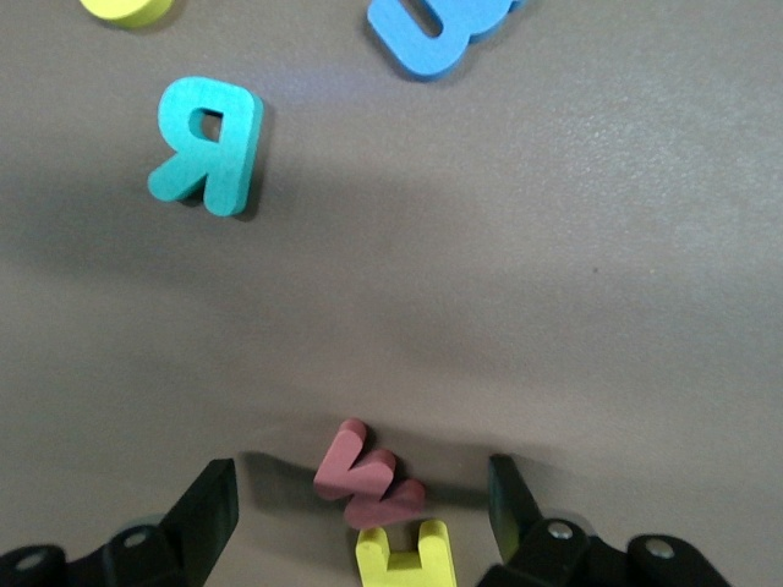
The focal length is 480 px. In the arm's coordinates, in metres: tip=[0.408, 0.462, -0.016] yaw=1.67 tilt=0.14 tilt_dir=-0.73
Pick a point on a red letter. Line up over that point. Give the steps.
Red letter: pixel (367, 473)
Going straight down, the gripper lands at: (363, 467)
Gap right in the picture: about 0.005 m
Gap up in the picture: about 0.011 m
Picture right, in the arm's axes = (cos(yaw), sin(yaw)) = (cos(1.67), sin(1.67)) = (-0.099, 0.995)
Picture up, in the arm's axes = (-sin(yaw), cos(yaw)) = (-0.995, -0.099)
Move = gap right * picture right + gap up * picture up = 0.005 * (-0.099, 0.995) + 0.011 * (-0.995, -0.099) = (-0.011, 0.004) m
New position = tip + move = (0.408, 0.462) + (-0.011, 0.004) = (0.397, 0.466) m
Length of the move = sqrt((-0.011)^2 + 0.004^2) = 0.012 m
Lined up to begin with (within 0.02 m)? 0.012 < 0.02, so yes
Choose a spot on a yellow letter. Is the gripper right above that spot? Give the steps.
Yellow letter: pixel (404, 557)
Going straight down, the gripper lands at: (363, 467)
Gap right in the picture: about 0.015 m
Gap up in the picture: about -0.023 m
Picture right, in the arm's axes = (cos(yaw), sin(yaw)) = (cos(1.67), sin(1.67)) = (-0.099, 0.995)
Picture up, in the arm's axes = (-sin(yaw), cos(yaw)) = (-0.995, -0.099)
Move = gap right * picture right + gap up * picture up = 0.015 * (-0.099, 0.995) + (-0.023) * (-0.995, -0.099) = (0.021, 0.017) m
New position = tip + move = (0.408, 0.462) + (0.021, 0.017) = (0.429, 0.479) m
Length of the move = sqrt(0.021^2 + 0.017^2) = 0.027 m
Lined up (within 0.02 m)? 0.027 >= 0.02, so no
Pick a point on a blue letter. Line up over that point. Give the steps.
Blue letter: pixel (436, 32)
Going straight down, the gripper lands at: (363, 467)
Gap right in the picture: about 0.025 m
Gap up in the picture: about 0.133 m
Picture right, in the arm's axes = (cos(yaw), sin(yaw)) = (cos(1.67), sin(1.67)) = (-0.099, 0.995)
Picture up, in the arm's axes = (-sin(yaw), cos(yaw)) = (-0.995, -0.099)
Move = gap right * picture right + gap up * picture up = 0.025 * (-0.099, 0.995) + 0.133 * (-0.995, -0.099) = (-0.135, 0.012) m
New position = tip + move = (0.408, 0.462) + (-0.135, 0.012) = (0.273, 0.474) m
Length of the move = sqrt((-0.135)^2 + 0.012^2) = 0.136 m
Lined up to begin with (within 0.02 m)? 0.136 >= 0.02, so no
